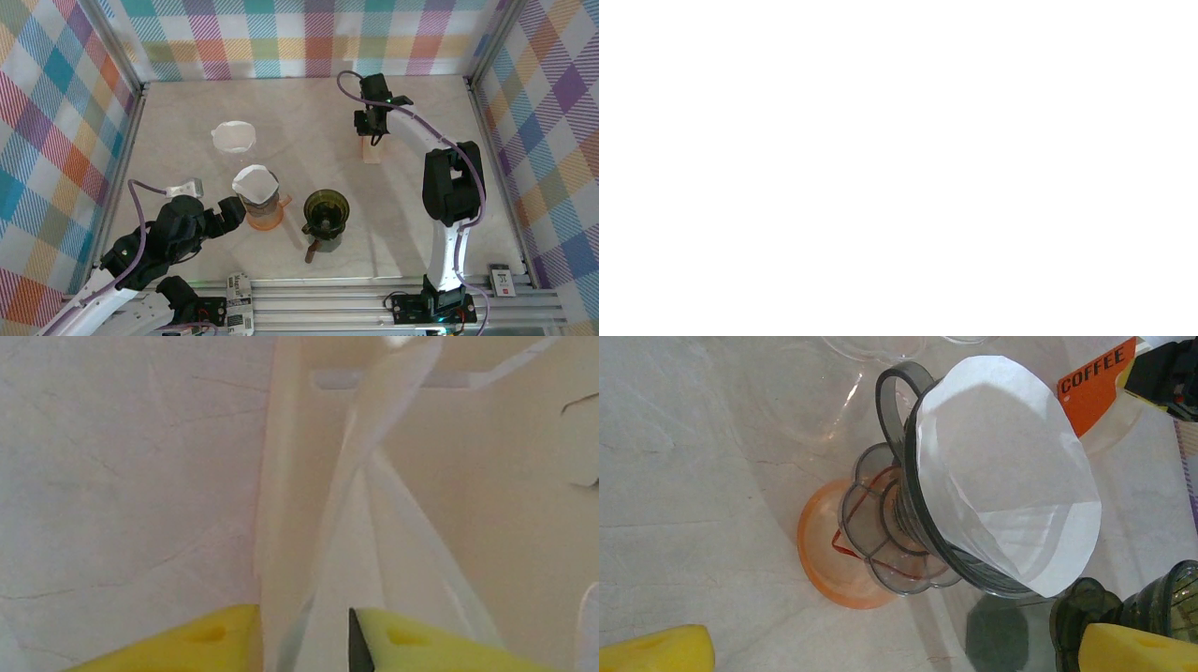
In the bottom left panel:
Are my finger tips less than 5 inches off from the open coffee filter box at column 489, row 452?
yes
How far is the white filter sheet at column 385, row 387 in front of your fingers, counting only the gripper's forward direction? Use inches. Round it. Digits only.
4
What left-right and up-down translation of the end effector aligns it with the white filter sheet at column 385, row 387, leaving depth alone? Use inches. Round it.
1 right, 0 up
